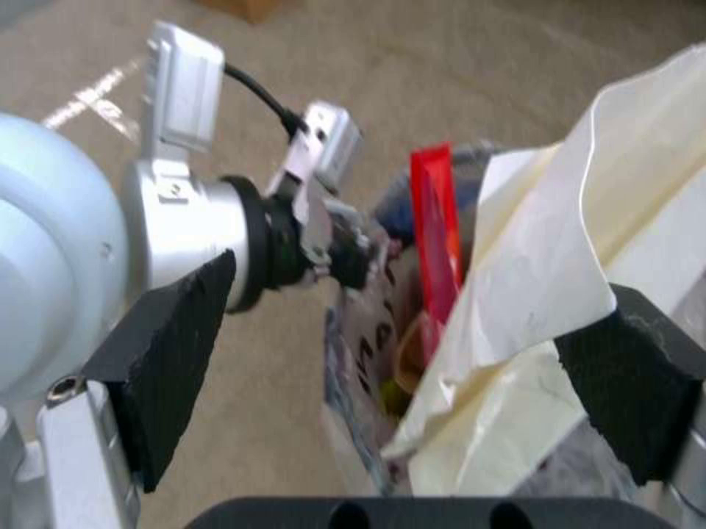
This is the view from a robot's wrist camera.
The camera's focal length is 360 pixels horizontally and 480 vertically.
<question>does point (298, 51) sit closer to the lens than point (304, 488) does
Reply YES or NO.</question>
<answer>NO</answer>
<question>How far off is point (70, 83) from whoever took this picture?</question>
<answer>41.9 in</answer>
<question>Of point (471, 38) and point (226, 405), which is a longer way from the camera?</question>
<answer>point (471, 38)</answer>
<question>How far from the camera would you say point (571, 120) is?</question>
<answer>35.9 in</answer>
<question>Camera distance of point (434, 137)?</question>
<answer>35.2 in</answer>
